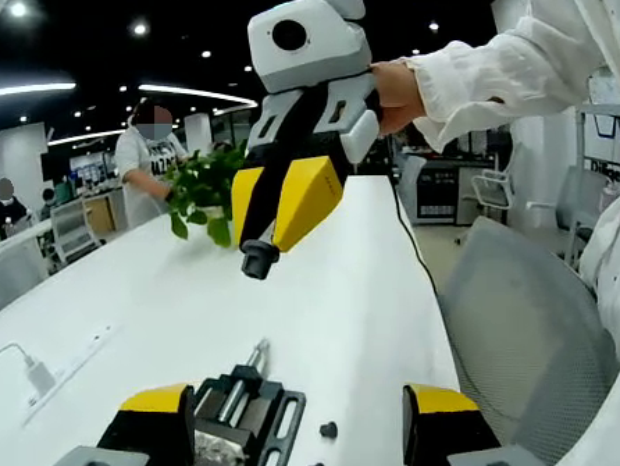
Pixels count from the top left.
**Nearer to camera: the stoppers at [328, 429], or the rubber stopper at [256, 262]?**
The nearer one is the rubber stopper.

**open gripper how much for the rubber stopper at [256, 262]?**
That'd be about 1.7 centimeters.

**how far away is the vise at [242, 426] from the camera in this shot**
Looks like 26.5 centimeters.

